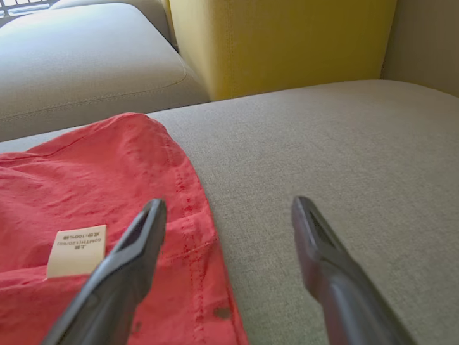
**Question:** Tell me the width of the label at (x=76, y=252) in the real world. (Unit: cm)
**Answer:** 2.8

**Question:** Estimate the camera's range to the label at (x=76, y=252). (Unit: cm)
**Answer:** 15.8

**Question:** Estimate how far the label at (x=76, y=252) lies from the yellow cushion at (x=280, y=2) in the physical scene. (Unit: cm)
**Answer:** 45.5

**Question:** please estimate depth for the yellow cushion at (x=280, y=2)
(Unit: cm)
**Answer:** 46.0

